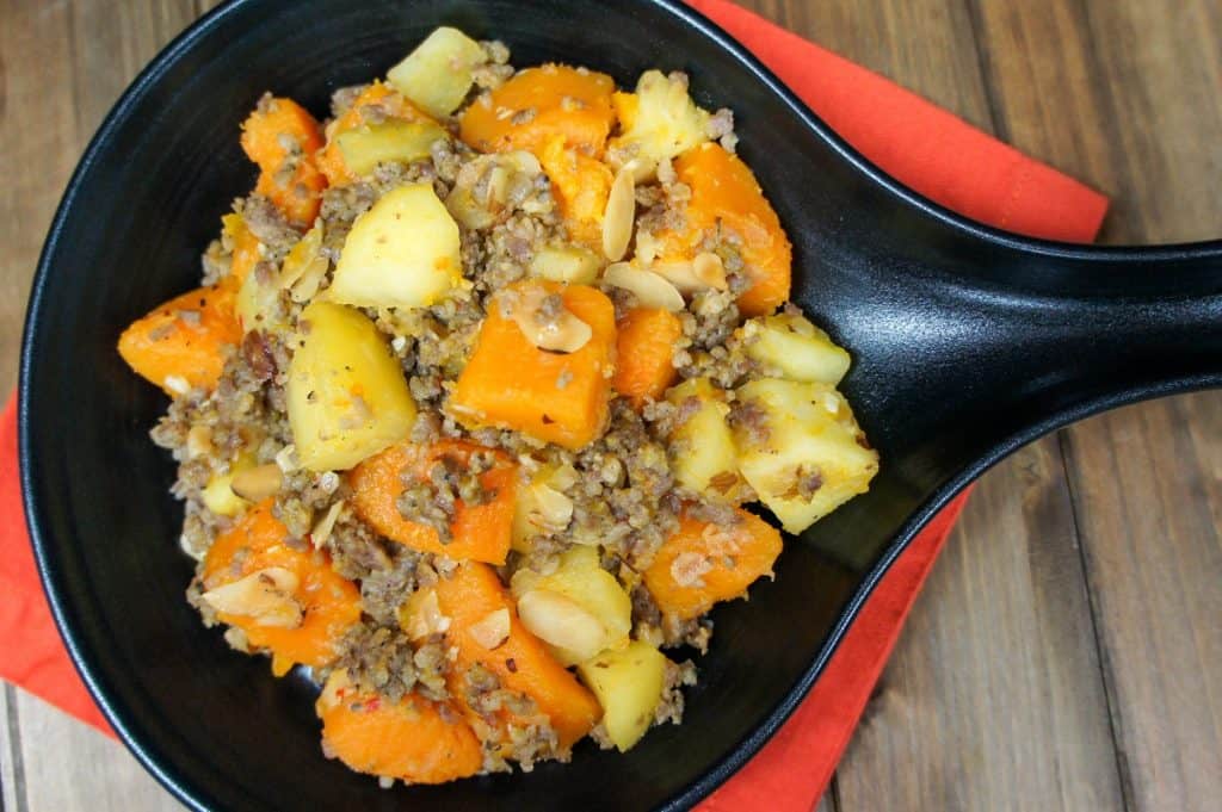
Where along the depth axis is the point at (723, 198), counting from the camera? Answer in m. 0.304 m
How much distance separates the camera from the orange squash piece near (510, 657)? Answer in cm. 29.1 cm
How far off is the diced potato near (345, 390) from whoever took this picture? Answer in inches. 11.2 in
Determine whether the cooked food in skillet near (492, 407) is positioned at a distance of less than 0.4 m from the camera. yes
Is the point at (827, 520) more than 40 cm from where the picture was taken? no
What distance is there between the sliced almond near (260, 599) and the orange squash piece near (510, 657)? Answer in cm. 5.3 cm
